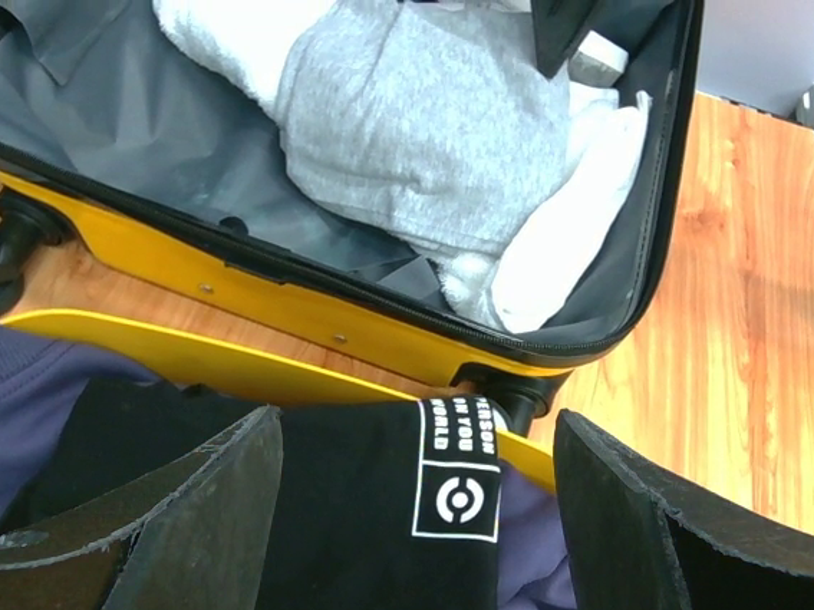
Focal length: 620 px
- Is the black garment seen at column 348, row 576 further left than the gripper is? Return a boolean.
- True
- How far away along the pointing direction is the black garment seen at column 348, row 576 from the gripper fingertips? Write numbers in words.
- Eight millimetres
